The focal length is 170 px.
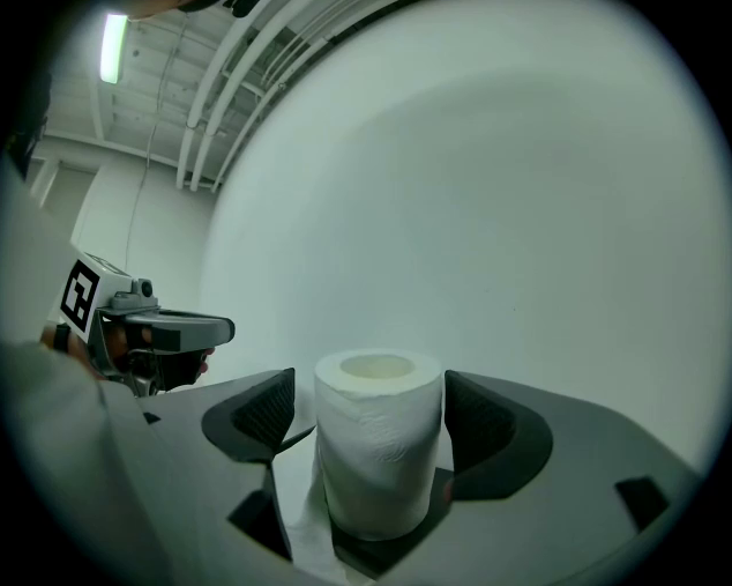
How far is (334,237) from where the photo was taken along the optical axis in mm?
181

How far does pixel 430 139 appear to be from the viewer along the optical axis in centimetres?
12.3

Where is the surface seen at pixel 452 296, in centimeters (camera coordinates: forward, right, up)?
(10.8, 5.7, -0.3)

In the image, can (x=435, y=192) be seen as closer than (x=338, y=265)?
Yes

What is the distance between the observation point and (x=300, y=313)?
20.2cm

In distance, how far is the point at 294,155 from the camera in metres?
0.288

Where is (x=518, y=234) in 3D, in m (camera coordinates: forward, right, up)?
(0.085, 0.096, 0.036)

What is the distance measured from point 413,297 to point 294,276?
0.528ft

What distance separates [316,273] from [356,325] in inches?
3.11

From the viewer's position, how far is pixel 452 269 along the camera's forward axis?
11.0 cm

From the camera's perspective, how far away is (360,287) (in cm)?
15.3

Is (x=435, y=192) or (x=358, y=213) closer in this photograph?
(x=435, y=192)

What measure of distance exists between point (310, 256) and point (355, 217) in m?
0.075

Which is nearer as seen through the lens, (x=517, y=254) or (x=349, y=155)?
(x=517, y=254)

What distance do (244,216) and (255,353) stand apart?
41.9cm

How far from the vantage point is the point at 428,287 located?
11.8cm

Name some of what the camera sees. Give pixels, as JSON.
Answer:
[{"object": "roll", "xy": [378, 442]}]

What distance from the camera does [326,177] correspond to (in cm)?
20.6
